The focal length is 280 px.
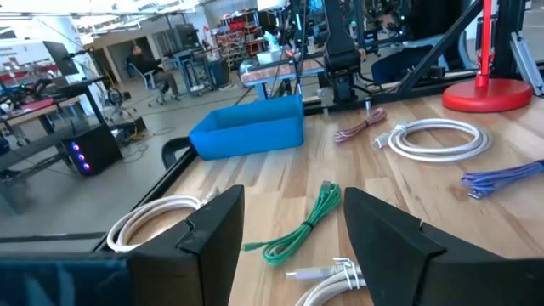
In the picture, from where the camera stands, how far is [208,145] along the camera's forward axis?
62.6cm

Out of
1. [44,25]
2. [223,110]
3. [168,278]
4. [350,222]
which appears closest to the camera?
[168,278]

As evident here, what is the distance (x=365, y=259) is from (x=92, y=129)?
153.63 inches

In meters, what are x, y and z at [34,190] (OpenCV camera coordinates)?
(-2.710, 0.401, 3.077)

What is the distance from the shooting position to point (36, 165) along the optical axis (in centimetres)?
310.9

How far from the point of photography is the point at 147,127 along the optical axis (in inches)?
174.43

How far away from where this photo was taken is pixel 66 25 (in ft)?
12.759

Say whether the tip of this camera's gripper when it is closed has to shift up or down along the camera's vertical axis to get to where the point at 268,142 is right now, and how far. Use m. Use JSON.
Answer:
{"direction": "up", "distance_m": 0.048}

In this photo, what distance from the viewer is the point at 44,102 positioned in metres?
3.123

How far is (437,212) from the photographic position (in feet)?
1.067

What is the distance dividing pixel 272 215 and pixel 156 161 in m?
3.117

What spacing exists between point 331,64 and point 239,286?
1.871 ft

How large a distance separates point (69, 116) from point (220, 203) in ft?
13.542

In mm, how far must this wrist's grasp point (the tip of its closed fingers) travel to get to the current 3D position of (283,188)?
345

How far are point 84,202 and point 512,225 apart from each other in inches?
124.84

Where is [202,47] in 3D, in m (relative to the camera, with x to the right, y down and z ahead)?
(-1.236, -1.881, 4.761)

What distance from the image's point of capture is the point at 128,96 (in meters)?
4.507

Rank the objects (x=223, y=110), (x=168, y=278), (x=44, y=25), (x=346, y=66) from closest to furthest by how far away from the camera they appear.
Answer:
(x=168, y=278)
(x=346, y=66)
(x=223, y=110)
(x=44, y=25)

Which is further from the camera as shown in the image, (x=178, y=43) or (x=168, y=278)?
(x=178, y=43)

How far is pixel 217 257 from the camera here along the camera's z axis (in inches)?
2.66

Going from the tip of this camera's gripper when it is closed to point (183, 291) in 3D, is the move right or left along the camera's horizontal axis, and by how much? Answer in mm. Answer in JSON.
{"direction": "left", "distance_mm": 26}

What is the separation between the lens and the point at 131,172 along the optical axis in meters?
3.098

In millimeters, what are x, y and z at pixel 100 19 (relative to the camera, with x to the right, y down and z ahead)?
(-2706, -2117, 4251)

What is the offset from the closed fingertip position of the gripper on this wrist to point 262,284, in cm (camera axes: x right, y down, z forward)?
(-2.3, 12.1, 18.8)

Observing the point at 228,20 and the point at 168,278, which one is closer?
the point at 168,278

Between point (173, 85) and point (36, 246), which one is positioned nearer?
point (36, 246)

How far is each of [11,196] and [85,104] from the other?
4.565 feet
